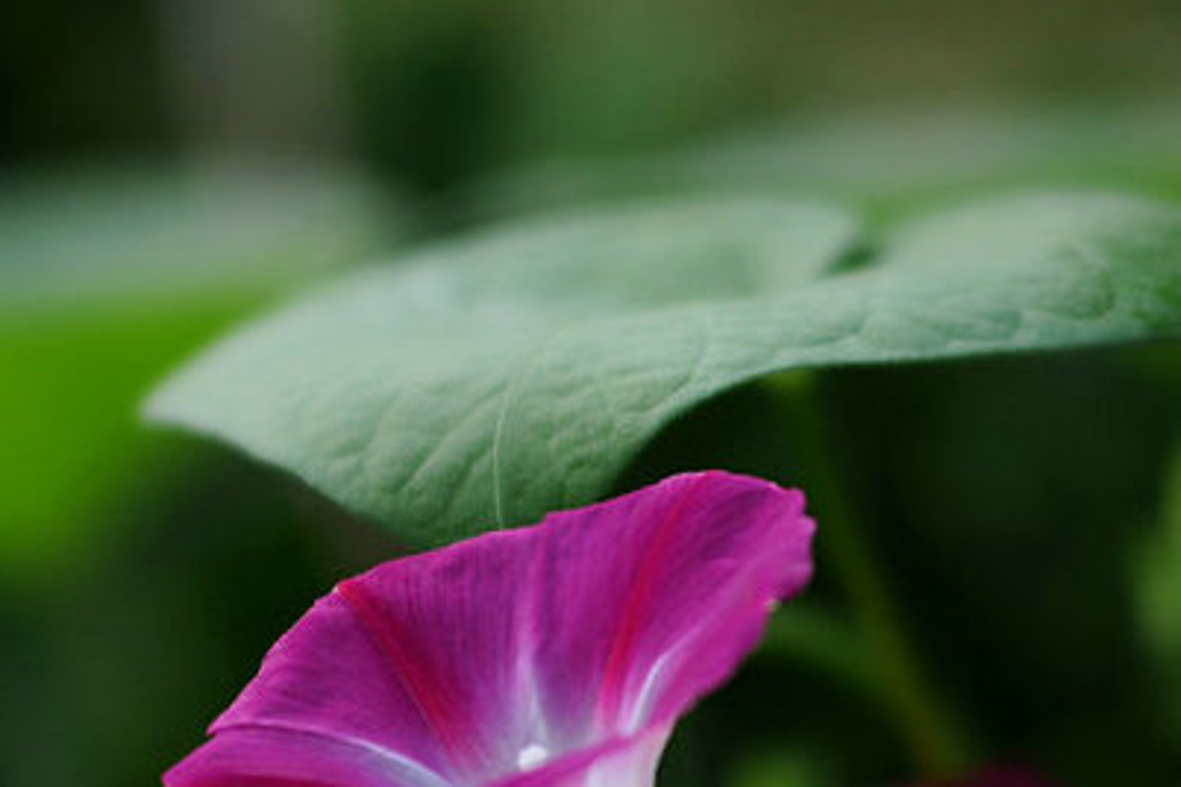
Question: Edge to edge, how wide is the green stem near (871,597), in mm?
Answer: 3 millimeters

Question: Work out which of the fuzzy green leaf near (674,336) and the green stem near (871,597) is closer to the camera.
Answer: the fuzzy green leaf

